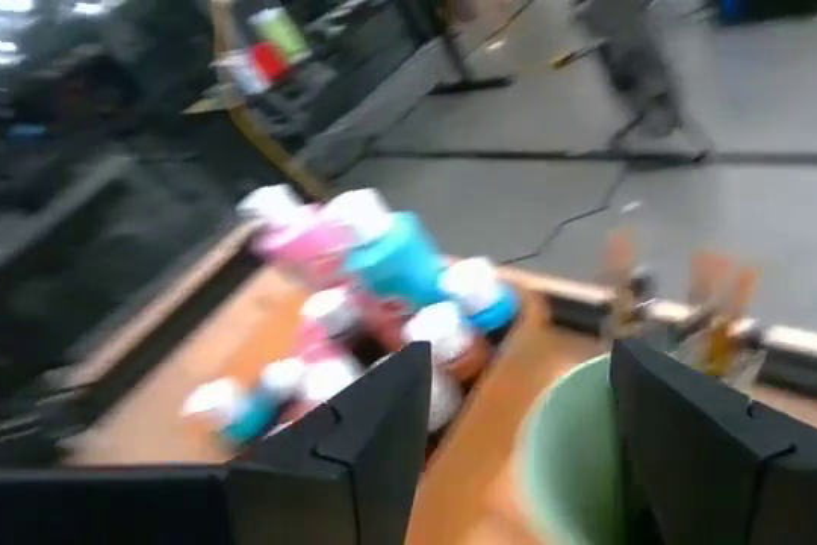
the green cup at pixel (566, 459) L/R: right
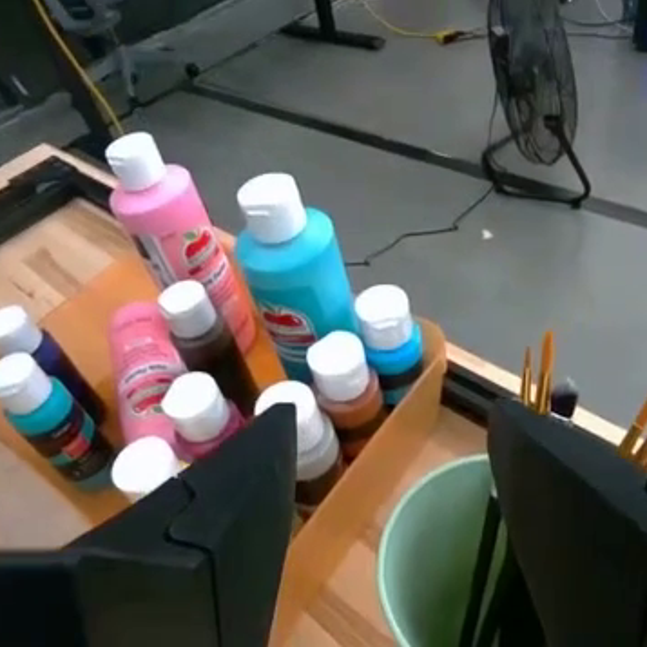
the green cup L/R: right
